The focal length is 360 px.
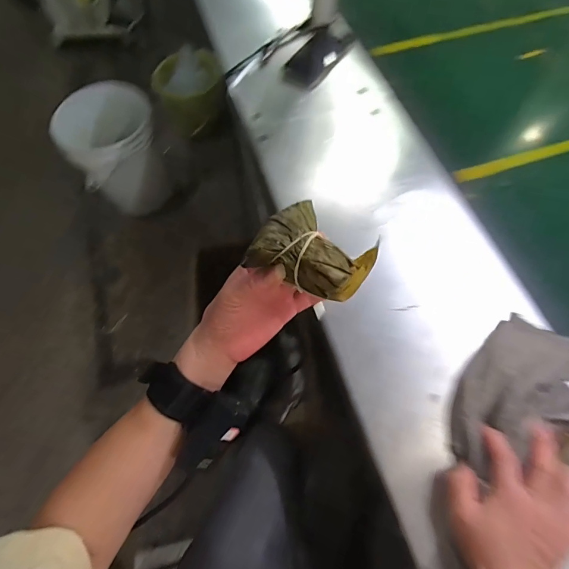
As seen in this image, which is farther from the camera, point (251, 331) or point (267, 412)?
point (267, 412)

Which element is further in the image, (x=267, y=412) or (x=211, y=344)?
(x=267, y=412)

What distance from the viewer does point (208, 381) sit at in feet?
1.13

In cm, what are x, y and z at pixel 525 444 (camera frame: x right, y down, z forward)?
(24.4, 15.8, 38.8)

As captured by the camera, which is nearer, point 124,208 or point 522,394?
point 522,394

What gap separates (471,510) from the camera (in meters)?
0.37

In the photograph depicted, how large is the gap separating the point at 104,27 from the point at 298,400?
2.13 m

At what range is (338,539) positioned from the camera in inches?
32.04

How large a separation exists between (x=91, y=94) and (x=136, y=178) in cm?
31.2

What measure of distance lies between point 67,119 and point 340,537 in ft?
4.56

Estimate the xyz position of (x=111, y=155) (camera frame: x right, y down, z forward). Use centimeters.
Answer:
(-54.6, -41.4, 107.8)

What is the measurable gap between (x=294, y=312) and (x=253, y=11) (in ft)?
5.36

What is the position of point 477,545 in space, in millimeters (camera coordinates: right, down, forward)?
(176, 234, 361)

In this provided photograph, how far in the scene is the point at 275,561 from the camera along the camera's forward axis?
490 mm

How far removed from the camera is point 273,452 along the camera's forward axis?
57.8 centimetres

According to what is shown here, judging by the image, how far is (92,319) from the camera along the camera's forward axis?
4.047 ft

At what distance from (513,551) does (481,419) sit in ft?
0.35

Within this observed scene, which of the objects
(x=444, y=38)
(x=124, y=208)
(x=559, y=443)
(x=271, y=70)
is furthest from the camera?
(x=124, y=208)

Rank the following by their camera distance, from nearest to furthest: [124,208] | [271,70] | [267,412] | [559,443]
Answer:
[559,443], [271,70], [267,412], [124,208]

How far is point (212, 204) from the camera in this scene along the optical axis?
1.38 metres

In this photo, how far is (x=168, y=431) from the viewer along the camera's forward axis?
334 millimetres

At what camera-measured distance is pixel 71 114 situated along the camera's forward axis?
43.88 inches

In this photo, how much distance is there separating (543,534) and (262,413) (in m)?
0.74
